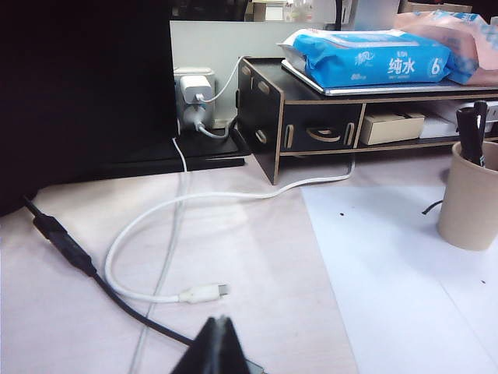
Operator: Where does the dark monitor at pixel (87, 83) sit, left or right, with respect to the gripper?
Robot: From the hand's current position, the dark monitor at pixel (87, 83) is to the left.
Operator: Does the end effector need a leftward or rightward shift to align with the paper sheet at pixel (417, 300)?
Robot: The side of the gripper that the paper sheet at pixel (417, 300) is on is the right.
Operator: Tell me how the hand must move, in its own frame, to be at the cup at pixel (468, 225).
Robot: Measured from the fingertips in the end effector's frame, the cup at pixel (468, 225) lies 21.7 centimetres right, 12.3 centimetres down and 22.7 centimetres forward.
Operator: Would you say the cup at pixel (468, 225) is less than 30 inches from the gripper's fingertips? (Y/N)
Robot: Y
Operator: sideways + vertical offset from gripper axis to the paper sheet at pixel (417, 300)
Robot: Aligning the claw with the paper sheet at pixel (417, 300) in the gripper frame takes 14.5 centimetres right and 15.0 centimetres down.
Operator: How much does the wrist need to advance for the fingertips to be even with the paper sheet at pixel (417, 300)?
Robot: The along-axis distance from the fingertips to the paper sheet at pixel (417, 300) works out to 15.4 centimetres.
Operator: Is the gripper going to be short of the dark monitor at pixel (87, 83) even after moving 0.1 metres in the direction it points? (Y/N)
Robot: Y
